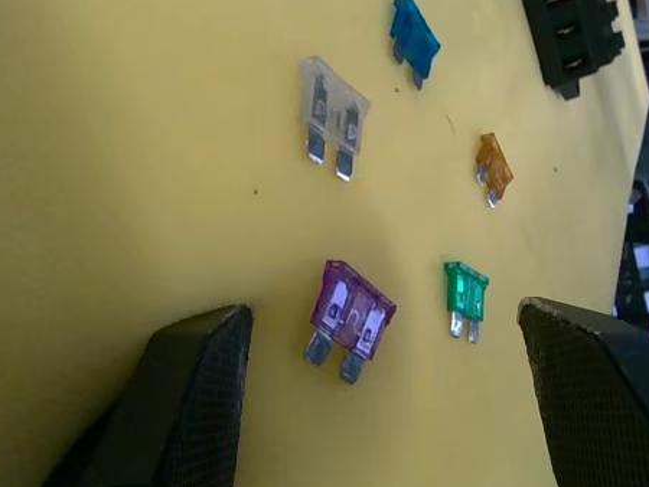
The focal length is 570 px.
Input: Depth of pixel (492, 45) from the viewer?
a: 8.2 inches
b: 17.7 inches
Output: a
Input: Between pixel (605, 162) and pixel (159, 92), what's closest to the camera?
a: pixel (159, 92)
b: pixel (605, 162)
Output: a
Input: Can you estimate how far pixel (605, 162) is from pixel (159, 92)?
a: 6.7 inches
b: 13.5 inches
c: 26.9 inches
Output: b
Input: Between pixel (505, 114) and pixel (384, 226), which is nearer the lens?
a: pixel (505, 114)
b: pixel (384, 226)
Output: b
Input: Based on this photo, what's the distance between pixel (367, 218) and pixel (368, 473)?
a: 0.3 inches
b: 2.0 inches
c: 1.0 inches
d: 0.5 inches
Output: b
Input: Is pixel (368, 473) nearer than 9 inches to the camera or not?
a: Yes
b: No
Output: a
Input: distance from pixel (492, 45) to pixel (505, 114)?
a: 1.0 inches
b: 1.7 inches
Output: a
